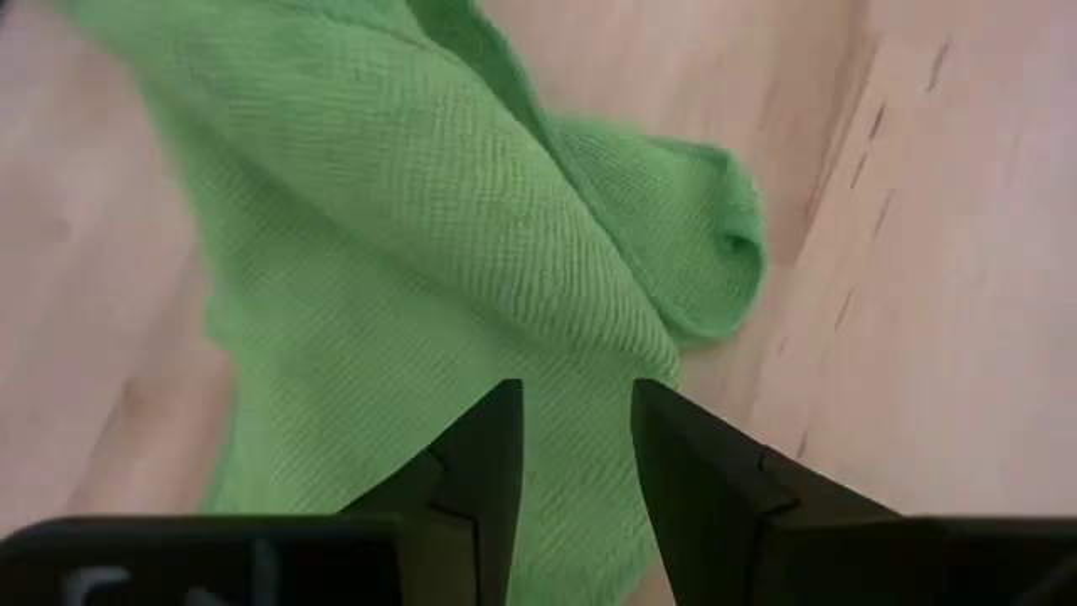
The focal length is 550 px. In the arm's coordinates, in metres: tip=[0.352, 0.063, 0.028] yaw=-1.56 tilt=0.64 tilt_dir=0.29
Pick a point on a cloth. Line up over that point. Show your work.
Cloth: at (421, 253)
Where the gripper would land: (599, 409)
Offset right in the picture ≈ -0.045 m
Offset up in the picture ≈ 0.040 m
Picture right, in the arm's axes = (cos(yaw), sin(yaw)) = (cos(-1.56), sin(-1.56)) = (0.011, -1.000)
Picture up, in the arm's axes = (-sin(yaw), cos(yaw)) = (1.000, 0.011)
Move = offset right · picture right + offset up · picture up = -0.045 · (0.011, -1.000) + 0.040 · (1.000, 0.011) = (0.040, 0.045) m
New position = tip + move = (0.352, 0.063) + (0.040, 0.045) = (0.392, 0.108) m
Distance to move = √(0.040² + 0.045²) = 0.060 m
Lined up to begin with (within 0.02 m)? 0.060 ≥ 0.02, so no
